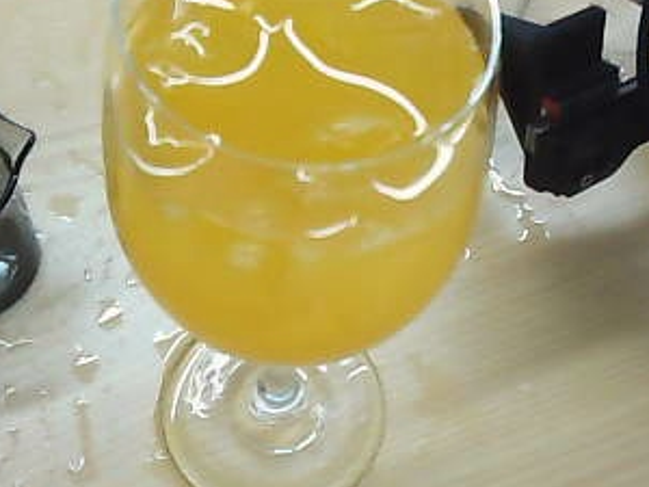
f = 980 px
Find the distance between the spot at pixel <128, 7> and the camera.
~6.8 in.
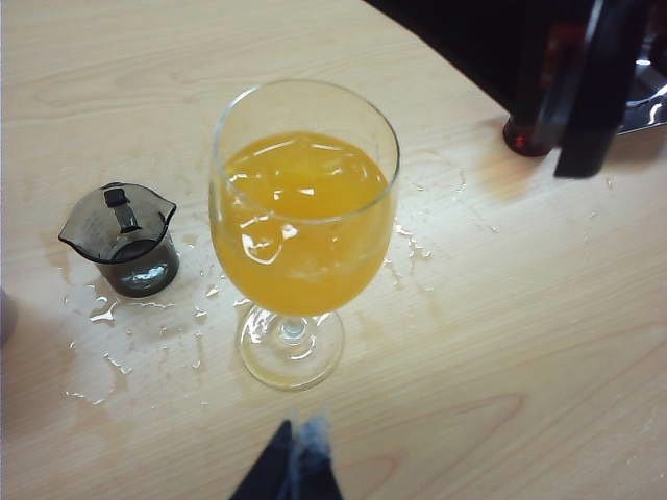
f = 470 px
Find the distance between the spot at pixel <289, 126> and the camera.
~7.4 in.
